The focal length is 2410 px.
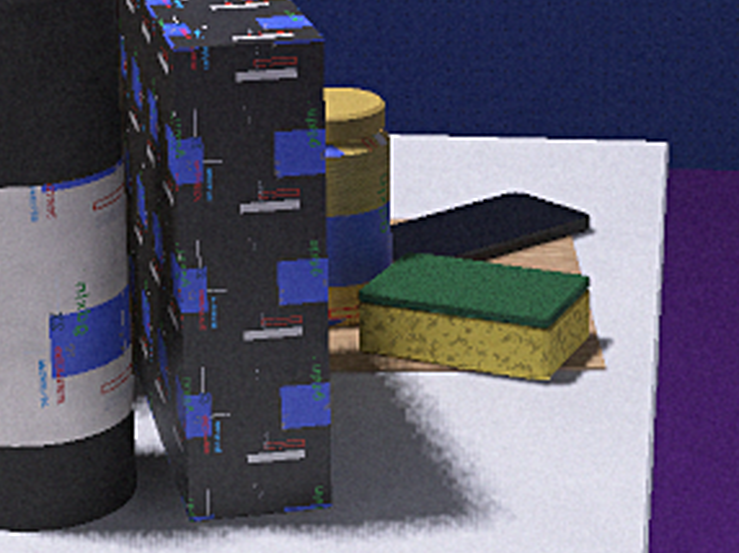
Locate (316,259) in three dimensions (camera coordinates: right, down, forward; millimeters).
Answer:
(-22, -7, 1012)

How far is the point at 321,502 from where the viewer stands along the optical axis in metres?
1.049

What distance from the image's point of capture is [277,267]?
1009mm

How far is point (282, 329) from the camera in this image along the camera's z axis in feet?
3.343

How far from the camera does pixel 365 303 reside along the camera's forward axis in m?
1.213

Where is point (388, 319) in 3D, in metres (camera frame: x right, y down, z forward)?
(0.010, 0.021, 1.209)

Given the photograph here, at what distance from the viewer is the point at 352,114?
4.011ft

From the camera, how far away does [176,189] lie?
0.990 meters

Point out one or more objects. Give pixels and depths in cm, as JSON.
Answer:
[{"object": "box", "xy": [228, 228], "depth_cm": 99.9}, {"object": "sponge", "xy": [474, 316], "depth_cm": 118.9}, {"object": "bottle", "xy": [21, 189], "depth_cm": 98.4}, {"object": "phone", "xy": [487, 228], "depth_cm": 138.2}]

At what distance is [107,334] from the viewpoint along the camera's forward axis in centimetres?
102.7

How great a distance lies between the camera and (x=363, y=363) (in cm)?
121.1
